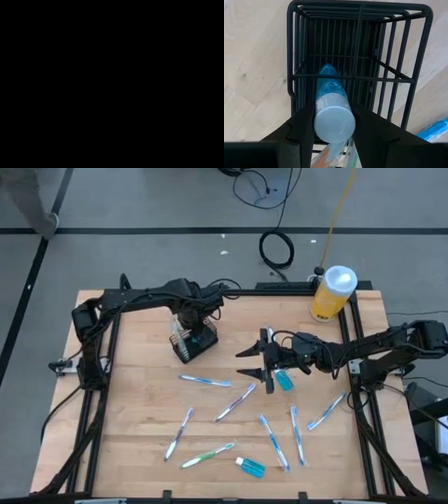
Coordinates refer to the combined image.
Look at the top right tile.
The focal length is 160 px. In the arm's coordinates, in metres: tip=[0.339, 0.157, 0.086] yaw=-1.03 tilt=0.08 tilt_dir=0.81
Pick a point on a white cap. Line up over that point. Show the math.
White cap: at (334, 123)
Spot straight below the gripper: (331, 107)
Gap right in the picture ≈ 0.000 m
Gap up in the picture ≈ 0.004 m
Picture right, in the arm's axes = (cos(yaw), sin(yaw)) = (cos(-1.03), sin(-1.03)) = (0.515, -0.857)
Picture up, in the arm's axes = (-sin(yaw), cos(yaw)) = (0.857, 0.515)
Move = gap right · picture right + gap up · picture up = 0.000 · (0.515, -0.857) + 0.004 · (0.857, 0.515) = (0.003, 0.002) m
Goal = tip + move = (0.339, 0.157) + (0.003, 0.002) = (0.342, 0.159) m
Distance to move = √(0.003² + 0.002²) = 0.004 m
Lined up already (within 0.02 m)? 0.004 < 0.02, so yes
